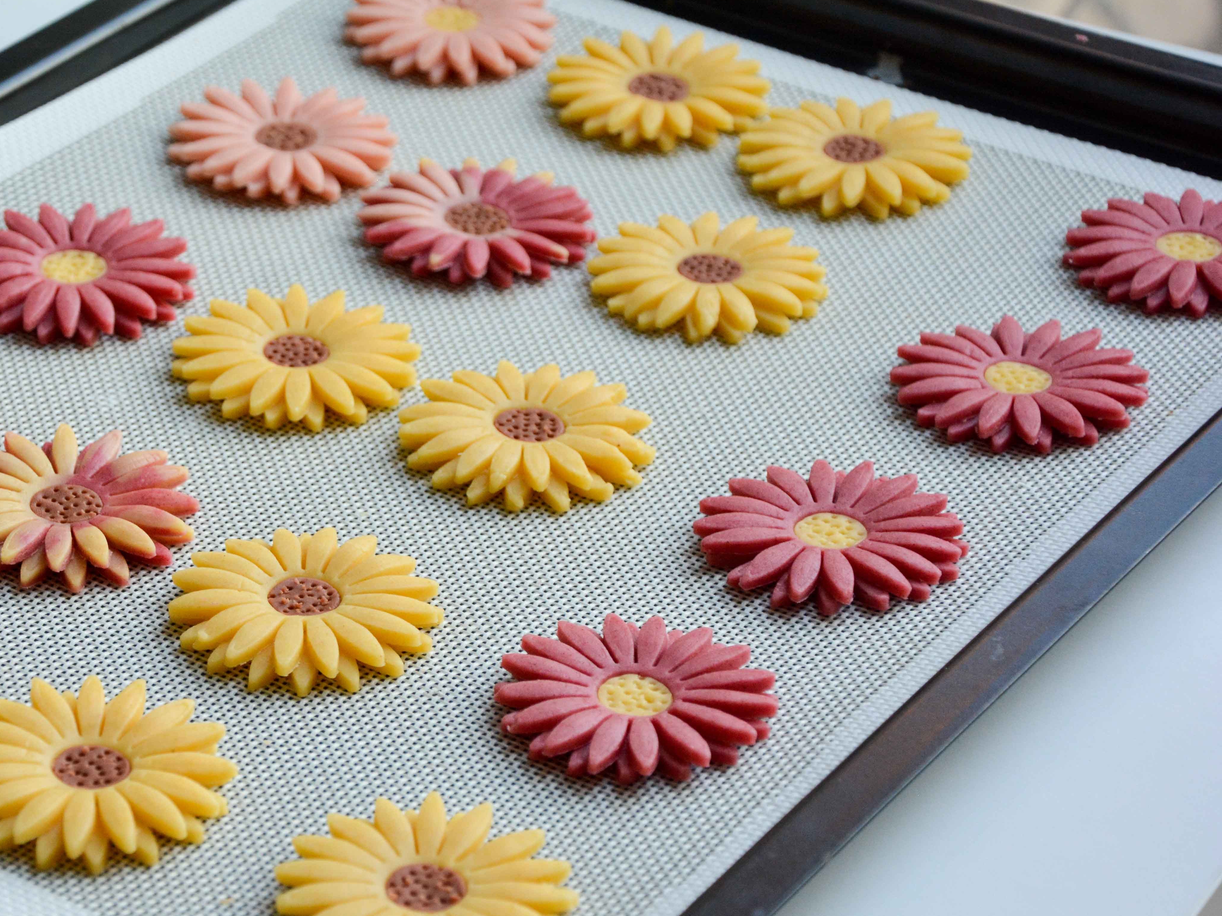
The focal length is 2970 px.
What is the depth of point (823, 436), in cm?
74.1
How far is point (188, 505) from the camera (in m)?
0.713
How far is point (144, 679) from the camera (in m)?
0.674
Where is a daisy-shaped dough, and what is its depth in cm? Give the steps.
Position in the image: (426, 897)
Opposite edges: (276, 876), (570, 908)
Size in pixels = √((570 − 276)² + (908 − 876)²) = 296 px
Real size ≈ 6.1 cm
Distance = focal length × real size / size in pixels = 2970 × 6.1 / 296 = 61.2 cm
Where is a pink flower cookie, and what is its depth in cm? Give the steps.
Position in the image: (634, 698)
Opposite edges: (495, 691), (778, 705)
Size in pixels = √((778 − 495)² + (705 − 691)²) = 283 px
Real size ≈ 6.3 cm
Distance = focal length × real size / size in pixels = 2970 × 6.3 / 283 = 66.1 cm
